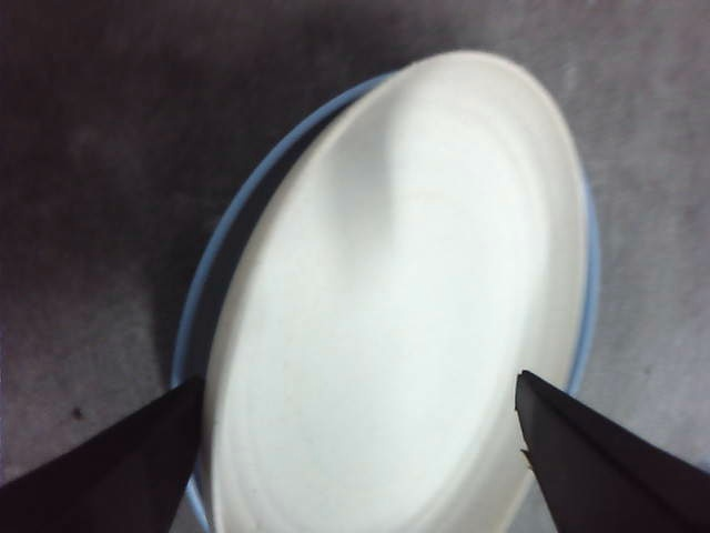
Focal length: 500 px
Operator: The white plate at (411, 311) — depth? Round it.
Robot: roughly 8 inches
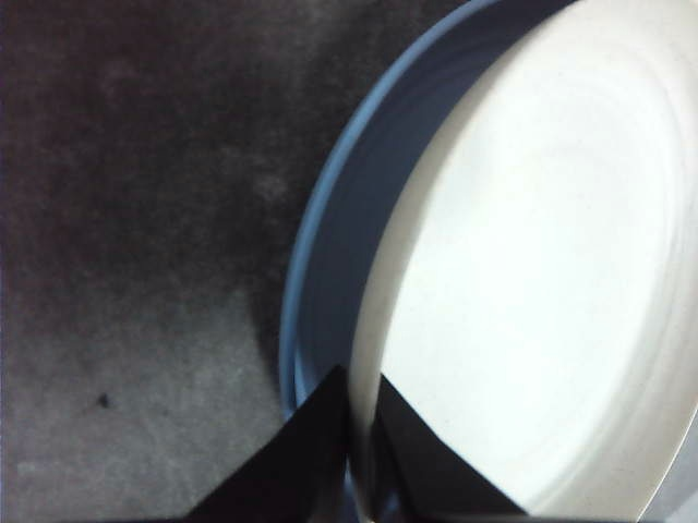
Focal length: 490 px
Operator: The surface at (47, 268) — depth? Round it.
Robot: roughly 4 inches
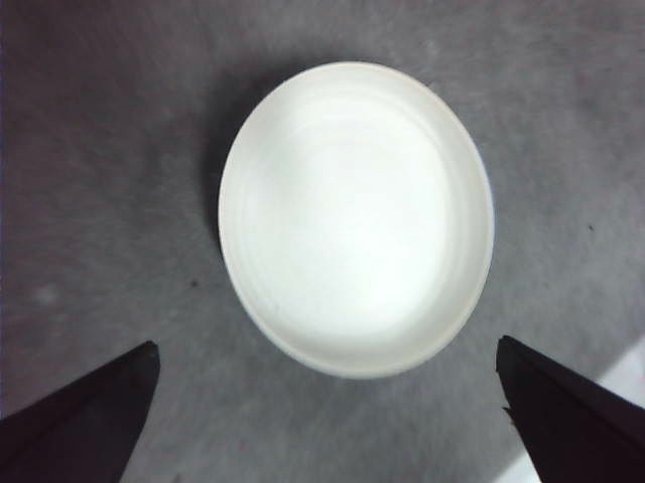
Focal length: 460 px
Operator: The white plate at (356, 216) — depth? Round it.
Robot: roughly 13 inches
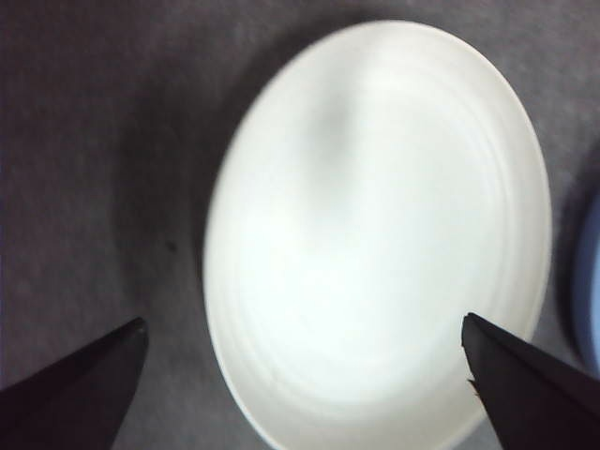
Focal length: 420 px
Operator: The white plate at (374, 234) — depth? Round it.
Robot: roughly 9 inches
